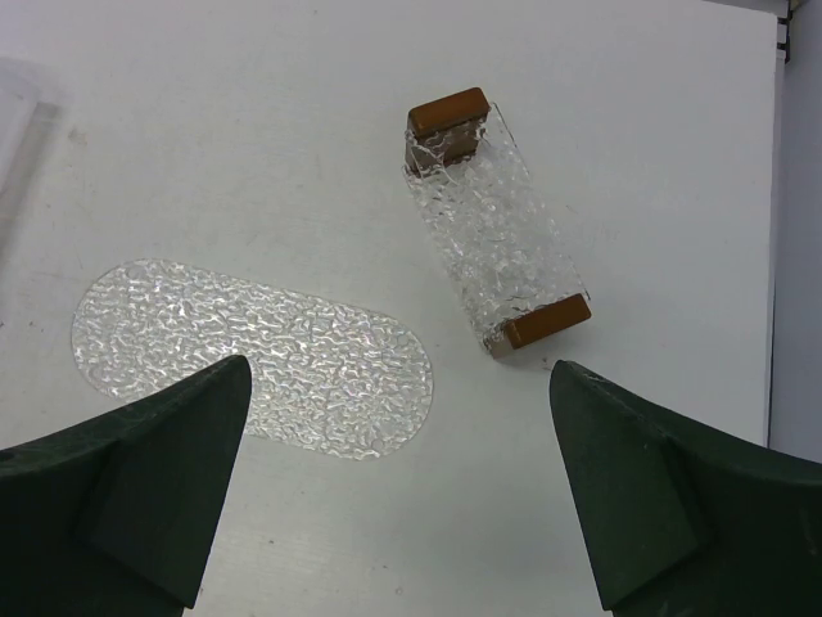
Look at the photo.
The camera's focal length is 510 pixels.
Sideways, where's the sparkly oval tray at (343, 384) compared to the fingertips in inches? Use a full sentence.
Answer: The lateral shift required before the jaws line up with the sparkly oval tray is 1.9 inches left.
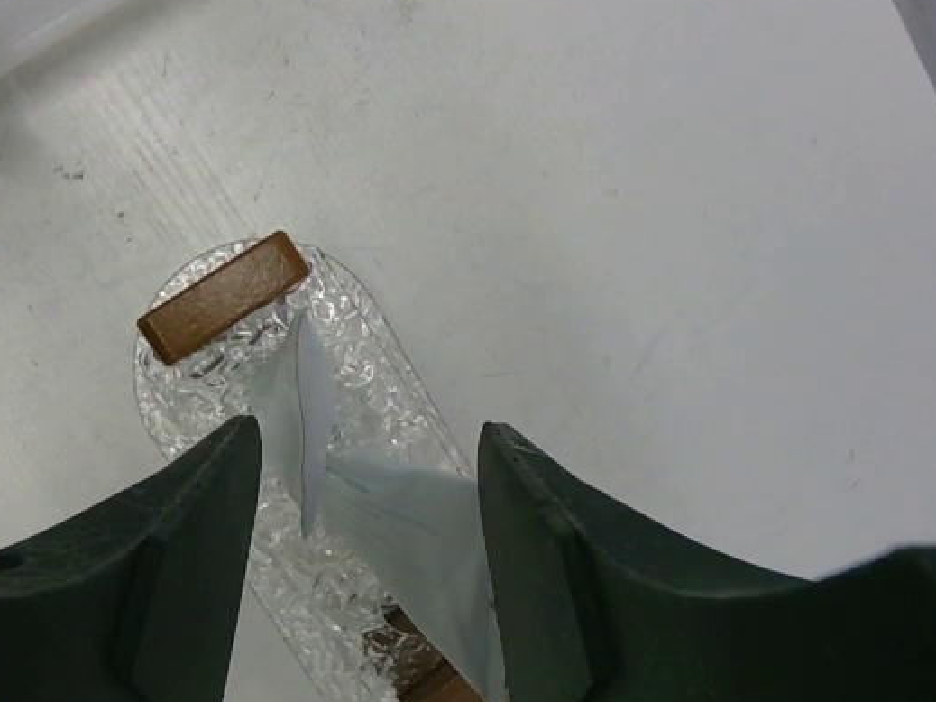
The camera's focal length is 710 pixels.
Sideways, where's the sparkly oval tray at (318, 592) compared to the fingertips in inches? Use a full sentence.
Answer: The lateral shift required before the jaws line up with the sparkly oval tray is 1.0 inches left.
